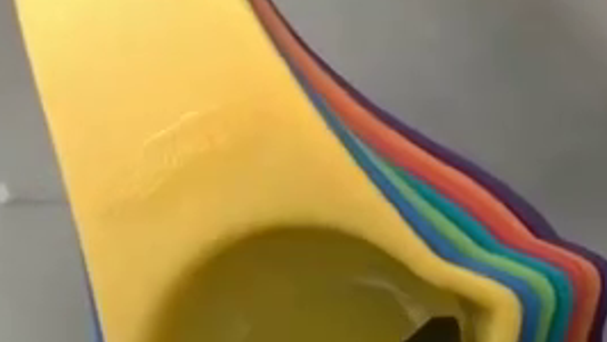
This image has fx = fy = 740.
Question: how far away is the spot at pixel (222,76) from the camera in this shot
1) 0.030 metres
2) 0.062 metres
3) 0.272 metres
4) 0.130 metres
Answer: 4) 0.130 metres

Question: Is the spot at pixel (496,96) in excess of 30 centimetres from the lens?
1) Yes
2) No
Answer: 2) No

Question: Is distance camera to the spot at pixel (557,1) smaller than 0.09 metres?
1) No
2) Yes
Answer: 1) No

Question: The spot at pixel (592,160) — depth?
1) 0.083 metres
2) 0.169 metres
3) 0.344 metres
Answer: 2) 0.169 metres

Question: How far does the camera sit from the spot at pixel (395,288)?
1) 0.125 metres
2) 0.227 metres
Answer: 1) 0.125 metres

